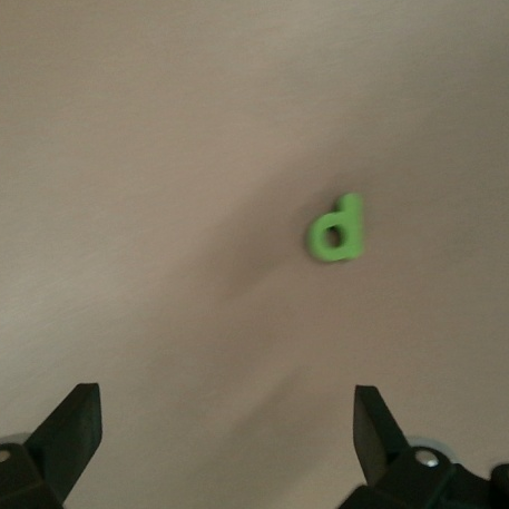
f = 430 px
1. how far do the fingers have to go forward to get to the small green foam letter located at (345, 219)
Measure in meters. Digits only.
0.054
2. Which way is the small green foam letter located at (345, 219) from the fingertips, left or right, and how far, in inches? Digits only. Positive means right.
2.2
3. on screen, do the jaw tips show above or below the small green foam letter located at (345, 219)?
below
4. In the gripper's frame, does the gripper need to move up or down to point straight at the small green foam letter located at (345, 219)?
up
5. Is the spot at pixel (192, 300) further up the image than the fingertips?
yes
